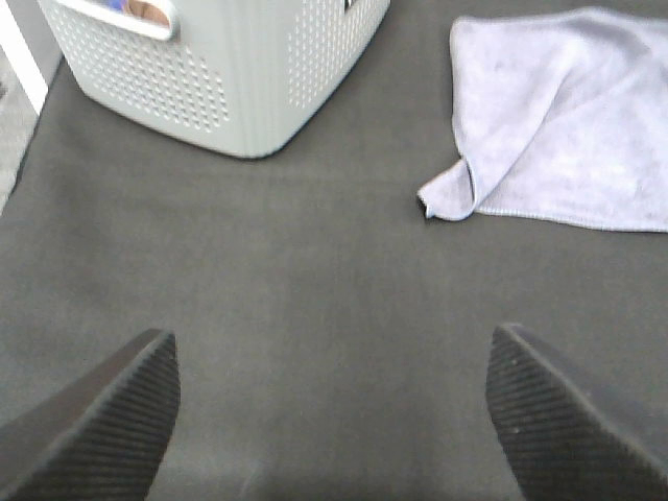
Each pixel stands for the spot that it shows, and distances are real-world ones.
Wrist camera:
Can you measure pixel (94, 394) to pixel (343, 362)? A rough figure will do. Spell it out.
thirty centimetres
Let me know the depth of pixel (412, 128). A rough figure will do. Spell it out.
fifty-two centimetres
please estimate depth for pixel (90, 189)
A rough figure will do. Spell it out.
forty-six centimetres
